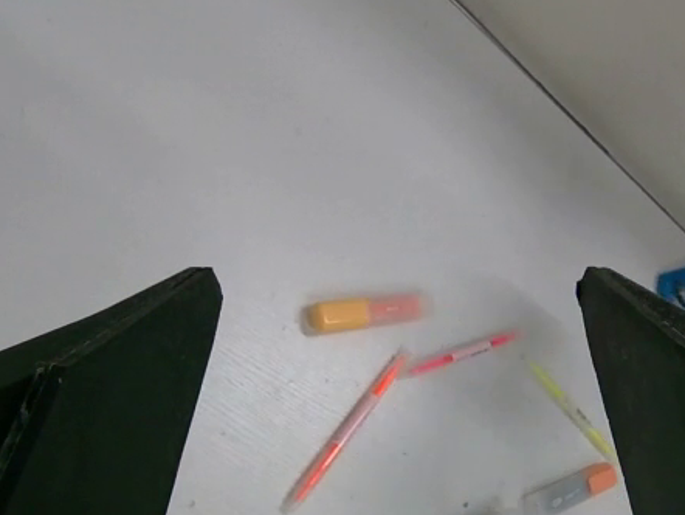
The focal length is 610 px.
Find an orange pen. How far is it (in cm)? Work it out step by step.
Pixel: (361, 410)
Opposite edges: (285, 512), (406, 351)
Span in pixels = √((406 − 285)² + (512 − 351)²) = 201 px
Real span ≈ 15.2 cm
Depth = focal length × real span / span in pixels = 610 × 15.2 / 201 = 46.1 cm
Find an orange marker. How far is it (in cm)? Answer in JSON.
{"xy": [327, 317], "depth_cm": 46.0}
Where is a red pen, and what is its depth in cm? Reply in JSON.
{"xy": [430, 363], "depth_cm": 51.6}
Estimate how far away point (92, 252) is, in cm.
39.0
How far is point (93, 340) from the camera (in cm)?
9.6
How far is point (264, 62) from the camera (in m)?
0.525
